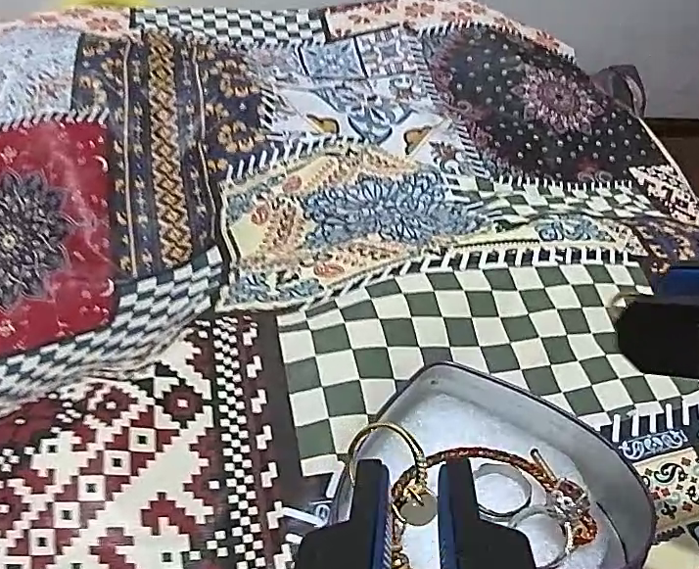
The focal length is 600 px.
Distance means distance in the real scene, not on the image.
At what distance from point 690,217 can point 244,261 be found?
45.4 centimetres

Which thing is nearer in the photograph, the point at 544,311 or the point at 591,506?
the point at 591,506

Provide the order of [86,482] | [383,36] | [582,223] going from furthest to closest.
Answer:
[383,36]
[582,223]
[86,482]

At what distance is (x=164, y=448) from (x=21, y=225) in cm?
32.7

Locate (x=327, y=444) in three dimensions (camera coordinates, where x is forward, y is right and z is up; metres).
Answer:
(0.215, -0.009, -0.058)

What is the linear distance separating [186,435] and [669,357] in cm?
17.5

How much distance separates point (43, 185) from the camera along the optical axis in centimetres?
45.2

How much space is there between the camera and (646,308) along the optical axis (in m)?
0.115

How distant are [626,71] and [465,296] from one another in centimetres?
152.4

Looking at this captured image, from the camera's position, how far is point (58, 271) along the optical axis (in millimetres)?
437

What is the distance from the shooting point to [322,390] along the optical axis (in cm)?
23.2

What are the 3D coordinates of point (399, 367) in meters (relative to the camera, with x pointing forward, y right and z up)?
(0.244, 0.020, -0.034)

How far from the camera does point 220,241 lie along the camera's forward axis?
446mm

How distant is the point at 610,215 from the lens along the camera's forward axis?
0.375 m

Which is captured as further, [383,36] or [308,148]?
[383,36]

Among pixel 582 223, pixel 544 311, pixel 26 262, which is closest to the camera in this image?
pixel 544 311

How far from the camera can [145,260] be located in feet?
1.500

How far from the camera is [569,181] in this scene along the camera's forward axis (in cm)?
58.6

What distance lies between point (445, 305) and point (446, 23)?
21.41 inches

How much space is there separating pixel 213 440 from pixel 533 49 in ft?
2.117

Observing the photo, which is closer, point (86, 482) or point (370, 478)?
point (370, 478)

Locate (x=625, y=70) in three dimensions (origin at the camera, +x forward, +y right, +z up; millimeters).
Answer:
(1489, 755, 619)

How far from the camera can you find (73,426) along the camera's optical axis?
21.2 cm
